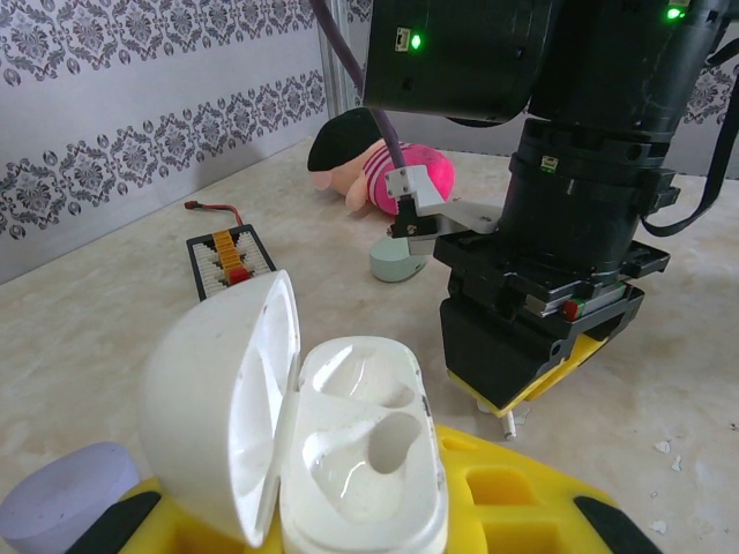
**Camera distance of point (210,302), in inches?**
2.8

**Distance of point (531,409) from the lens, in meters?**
0.266

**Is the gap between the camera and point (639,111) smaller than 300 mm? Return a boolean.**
true

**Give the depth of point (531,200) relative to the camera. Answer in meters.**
0.188

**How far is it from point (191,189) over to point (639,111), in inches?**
22.3

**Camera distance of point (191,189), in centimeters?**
61.4

